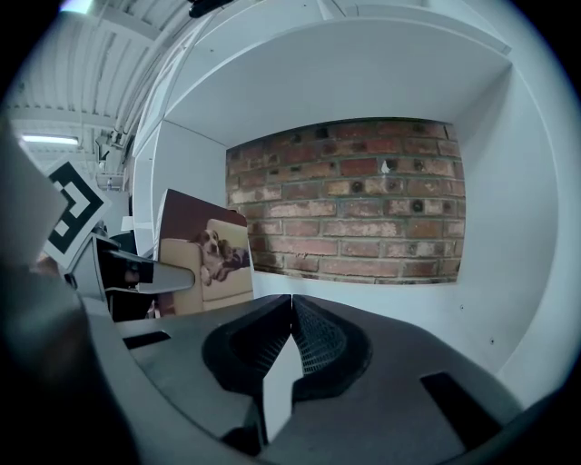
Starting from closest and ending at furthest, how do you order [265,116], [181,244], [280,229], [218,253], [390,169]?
[181,244], [218,253], [265,116], [390,169], [280,229]

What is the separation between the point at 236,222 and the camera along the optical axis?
0.806 ft

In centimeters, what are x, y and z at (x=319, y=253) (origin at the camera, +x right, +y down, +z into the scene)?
(8.5, 7.6, 41.8)

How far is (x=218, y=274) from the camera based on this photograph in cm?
19.9

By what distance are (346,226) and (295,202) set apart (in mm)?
171

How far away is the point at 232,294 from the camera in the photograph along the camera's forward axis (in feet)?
0.702

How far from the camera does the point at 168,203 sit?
152mm

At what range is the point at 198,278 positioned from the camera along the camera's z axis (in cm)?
17.0

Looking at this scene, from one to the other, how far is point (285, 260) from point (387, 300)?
0.325 metres

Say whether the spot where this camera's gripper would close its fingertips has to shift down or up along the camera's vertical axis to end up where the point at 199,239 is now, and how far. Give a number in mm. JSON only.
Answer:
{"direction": "up", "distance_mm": 38}

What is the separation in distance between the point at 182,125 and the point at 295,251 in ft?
1.607

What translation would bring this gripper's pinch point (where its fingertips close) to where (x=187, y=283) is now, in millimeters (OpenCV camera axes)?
(-132, 20, 44)

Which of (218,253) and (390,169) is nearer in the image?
(218,253)

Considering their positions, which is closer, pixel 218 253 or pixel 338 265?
pixel 218 253

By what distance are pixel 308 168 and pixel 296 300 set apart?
1.277 ft

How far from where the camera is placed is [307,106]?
24.9 cm

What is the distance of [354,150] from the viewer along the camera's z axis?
34.3cm

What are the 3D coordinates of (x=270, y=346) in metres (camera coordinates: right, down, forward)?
(-0.015, 0.080, 0.076)

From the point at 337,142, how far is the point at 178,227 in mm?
437

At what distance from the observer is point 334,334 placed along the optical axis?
2.38 inches

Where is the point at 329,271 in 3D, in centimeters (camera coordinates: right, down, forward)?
(12.0, 13.1, 41.1)

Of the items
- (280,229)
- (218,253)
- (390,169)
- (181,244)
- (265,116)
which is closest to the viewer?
(181,244)

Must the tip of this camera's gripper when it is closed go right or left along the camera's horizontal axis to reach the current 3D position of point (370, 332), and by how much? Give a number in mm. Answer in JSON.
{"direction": "right", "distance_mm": 45}

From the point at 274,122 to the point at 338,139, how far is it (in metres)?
0.190

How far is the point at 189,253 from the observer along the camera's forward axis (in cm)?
16.5

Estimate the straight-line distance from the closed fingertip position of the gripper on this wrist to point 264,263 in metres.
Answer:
0.407
